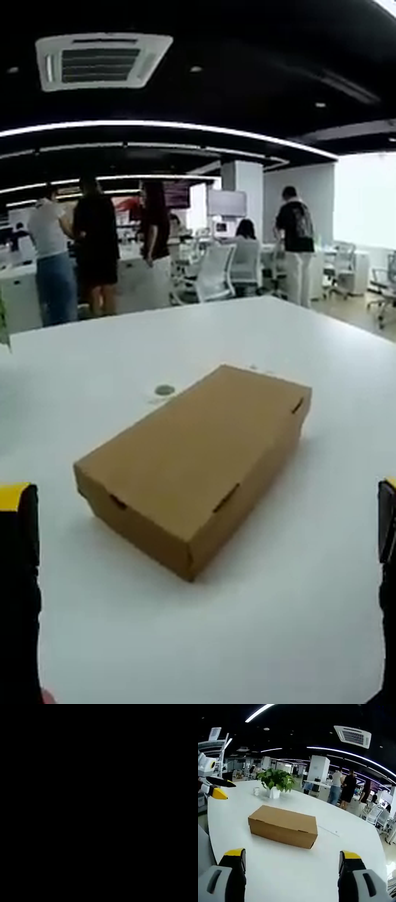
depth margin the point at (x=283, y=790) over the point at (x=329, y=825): 66 centimetres
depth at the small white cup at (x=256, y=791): 84 centimetres
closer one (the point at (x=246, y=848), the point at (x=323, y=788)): the point at (x=246, y=848)
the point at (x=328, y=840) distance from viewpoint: 42 centimetres
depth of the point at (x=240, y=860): 6 centimetres
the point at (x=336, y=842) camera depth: 41 centimetres
